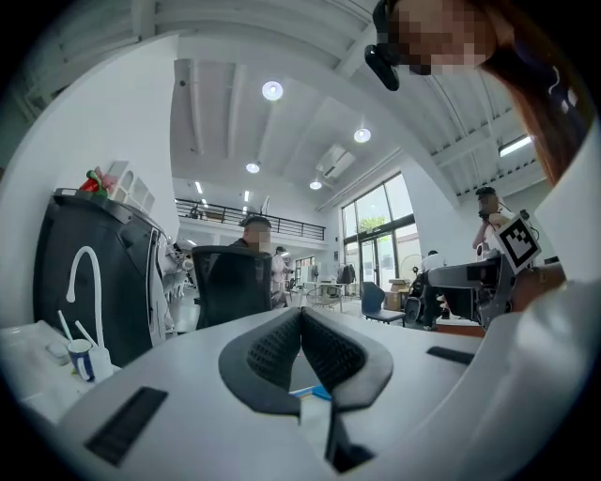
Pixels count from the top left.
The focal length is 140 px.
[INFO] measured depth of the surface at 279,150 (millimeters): 5830
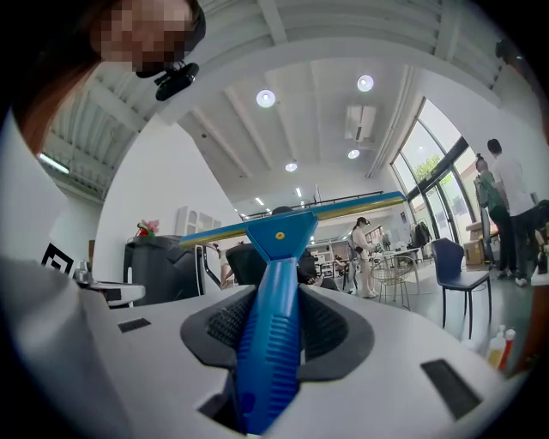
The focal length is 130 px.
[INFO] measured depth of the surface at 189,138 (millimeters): 2471
